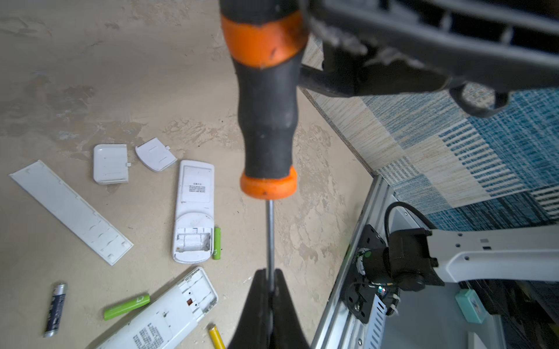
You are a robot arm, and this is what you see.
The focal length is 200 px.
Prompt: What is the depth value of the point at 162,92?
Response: Somewhere near 370mm.

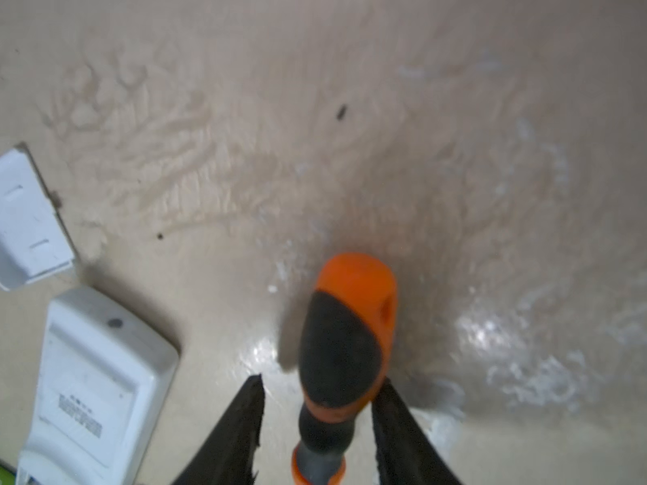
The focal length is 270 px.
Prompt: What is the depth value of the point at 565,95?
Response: Somewhere near 66mm.

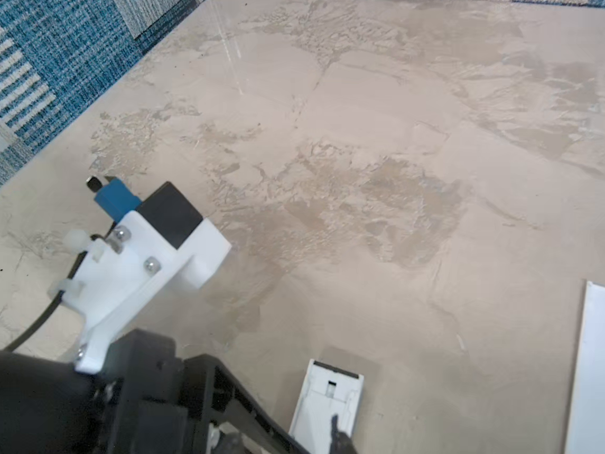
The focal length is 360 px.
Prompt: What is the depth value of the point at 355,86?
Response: Somewhere near 349mm.

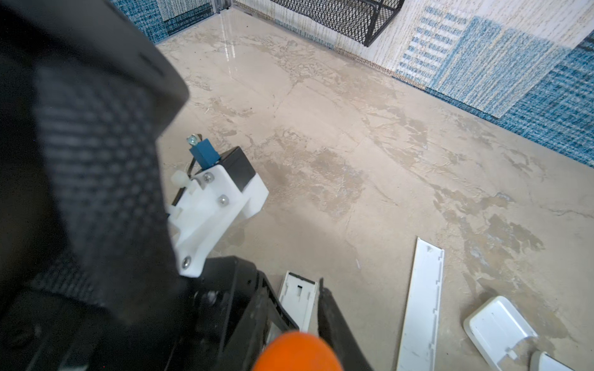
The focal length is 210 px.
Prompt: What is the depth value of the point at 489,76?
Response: Somewhere near 357mm.

